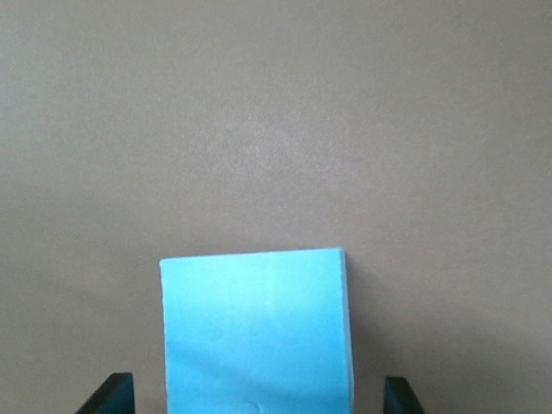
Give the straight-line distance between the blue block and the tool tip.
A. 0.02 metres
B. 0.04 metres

B.

